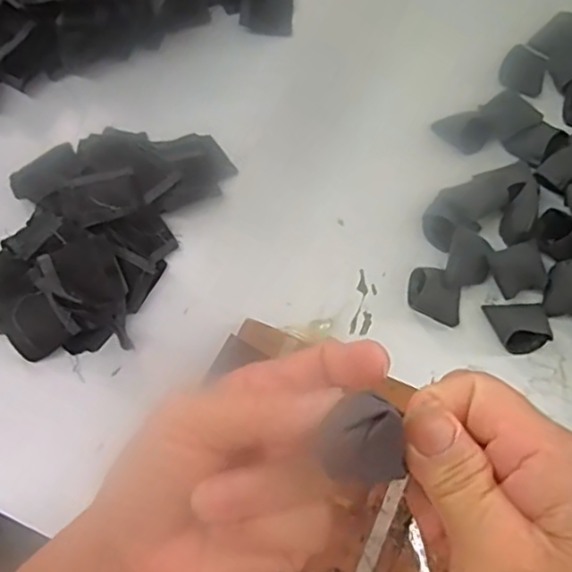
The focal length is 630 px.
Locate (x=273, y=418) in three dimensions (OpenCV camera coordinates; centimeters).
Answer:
(-0.4, 4.2, 19.9)

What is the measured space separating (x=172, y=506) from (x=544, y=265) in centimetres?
35.6

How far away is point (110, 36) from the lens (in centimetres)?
54.1

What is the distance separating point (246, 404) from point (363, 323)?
0.874ft

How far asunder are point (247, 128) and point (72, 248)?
18.4 centimetres

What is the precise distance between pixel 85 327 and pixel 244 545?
283mm

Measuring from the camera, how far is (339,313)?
46.0 cm

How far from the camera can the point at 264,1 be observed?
57.6cm

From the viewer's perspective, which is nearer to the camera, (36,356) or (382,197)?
(36,356)

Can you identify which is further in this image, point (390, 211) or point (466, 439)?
point (390, 211)

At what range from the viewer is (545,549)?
174 millimetres

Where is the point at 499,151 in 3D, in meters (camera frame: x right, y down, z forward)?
(0.171, -0.108, 0.509)

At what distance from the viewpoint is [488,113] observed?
0.51 metres

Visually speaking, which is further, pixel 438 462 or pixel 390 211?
pixel 390 211

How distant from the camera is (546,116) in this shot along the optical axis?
1.723 feet

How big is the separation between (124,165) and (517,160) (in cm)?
30.8

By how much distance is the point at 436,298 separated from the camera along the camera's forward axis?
0.45m

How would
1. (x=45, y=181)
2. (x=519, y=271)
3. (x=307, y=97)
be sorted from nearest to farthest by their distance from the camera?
(x=519, y=271), (x=45, y=181), (x=307, y=97)

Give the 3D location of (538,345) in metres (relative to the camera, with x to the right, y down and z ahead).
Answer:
(0.176, 0.042, 0.438)

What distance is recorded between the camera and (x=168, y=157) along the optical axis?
1.643 ft

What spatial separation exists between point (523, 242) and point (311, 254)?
155mm

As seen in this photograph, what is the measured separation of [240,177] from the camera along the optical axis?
1.700 ft

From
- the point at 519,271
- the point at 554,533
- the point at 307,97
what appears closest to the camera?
the point at 554,533
